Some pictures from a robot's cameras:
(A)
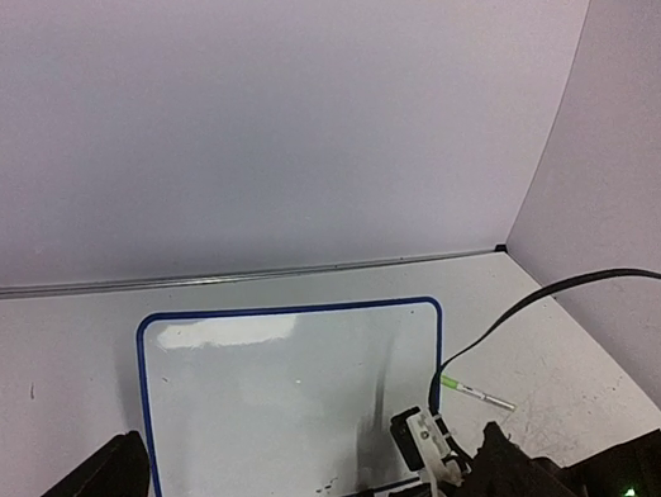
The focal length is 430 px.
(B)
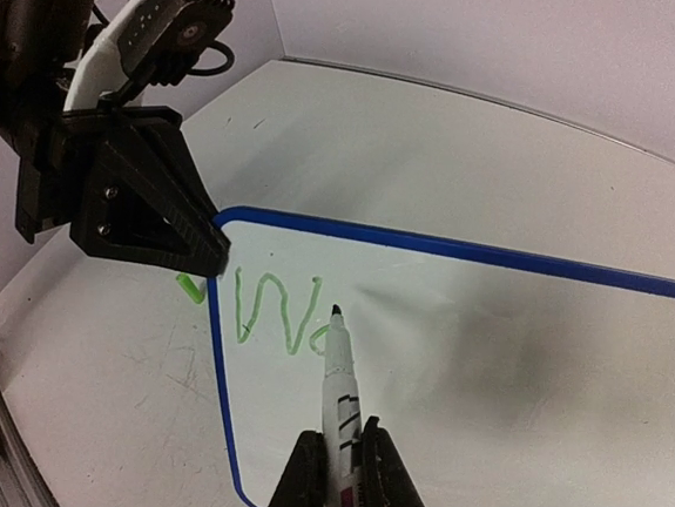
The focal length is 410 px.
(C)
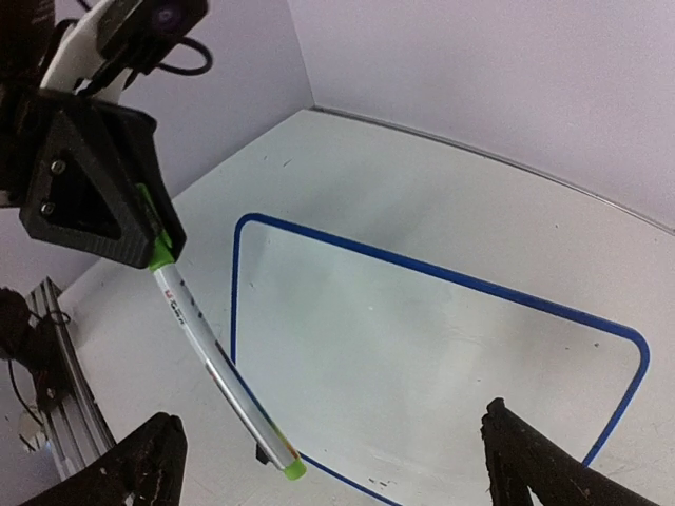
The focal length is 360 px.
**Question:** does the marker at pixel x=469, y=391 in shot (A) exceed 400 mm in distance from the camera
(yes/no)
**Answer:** Yes

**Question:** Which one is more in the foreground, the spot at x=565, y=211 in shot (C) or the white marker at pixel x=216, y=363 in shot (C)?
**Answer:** I'd say the white marker at pixel x=216, y=363 in shot (C).

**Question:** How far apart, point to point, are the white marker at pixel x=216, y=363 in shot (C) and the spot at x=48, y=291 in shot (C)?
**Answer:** Around 659 mm.

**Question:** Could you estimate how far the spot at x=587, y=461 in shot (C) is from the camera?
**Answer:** About 167 mm from the camera.

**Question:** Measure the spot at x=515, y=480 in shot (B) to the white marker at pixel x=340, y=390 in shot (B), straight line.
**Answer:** ~115 mm

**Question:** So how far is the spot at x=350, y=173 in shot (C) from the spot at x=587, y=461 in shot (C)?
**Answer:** Roughly 548 mm.

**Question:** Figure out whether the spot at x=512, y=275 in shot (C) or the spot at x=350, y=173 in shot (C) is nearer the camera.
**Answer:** The spot at x=512, y=275 in shot (C), I think.

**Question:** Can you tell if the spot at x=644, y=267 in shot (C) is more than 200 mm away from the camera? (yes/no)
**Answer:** Yes

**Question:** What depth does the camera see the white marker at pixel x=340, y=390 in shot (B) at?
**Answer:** 106 mm.

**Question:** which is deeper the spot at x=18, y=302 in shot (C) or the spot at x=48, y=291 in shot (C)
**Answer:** That would be the spot at x=48, y=291 in shot (C).

